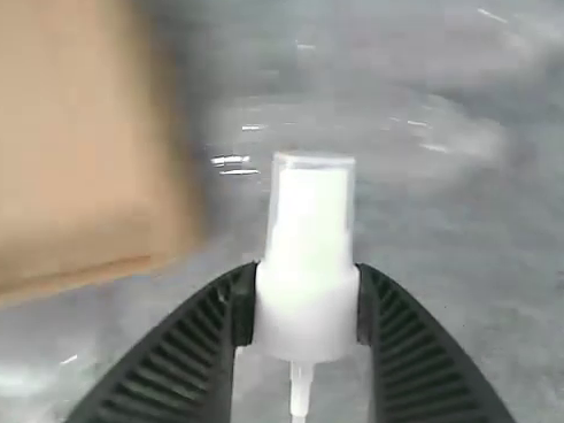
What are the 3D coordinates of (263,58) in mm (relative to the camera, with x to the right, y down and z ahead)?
(-8, -69, 232)

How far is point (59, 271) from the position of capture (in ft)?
0.801

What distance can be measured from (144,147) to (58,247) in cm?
6.0

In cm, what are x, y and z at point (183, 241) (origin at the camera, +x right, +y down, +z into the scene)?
(-4.4, 1.4, 23.8)

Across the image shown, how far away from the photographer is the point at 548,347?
226 millimetres

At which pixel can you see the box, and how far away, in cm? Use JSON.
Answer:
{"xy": [53, 107], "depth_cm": 24.0}

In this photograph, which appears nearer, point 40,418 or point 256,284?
point 256,284

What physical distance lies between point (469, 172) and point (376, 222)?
0.047 m

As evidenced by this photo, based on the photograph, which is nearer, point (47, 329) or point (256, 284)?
point (256, 284)

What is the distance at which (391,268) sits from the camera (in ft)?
0.754

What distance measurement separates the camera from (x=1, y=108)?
0.243m

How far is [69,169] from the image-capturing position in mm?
241

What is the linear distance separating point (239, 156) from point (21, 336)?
5.02 inches

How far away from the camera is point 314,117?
230 millimetres

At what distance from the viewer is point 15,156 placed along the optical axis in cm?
24.4

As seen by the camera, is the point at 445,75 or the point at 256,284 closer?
the point at 256,284

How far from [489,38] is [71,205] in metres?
0.200

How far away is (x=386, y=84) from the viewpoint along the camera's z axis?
0.225 m
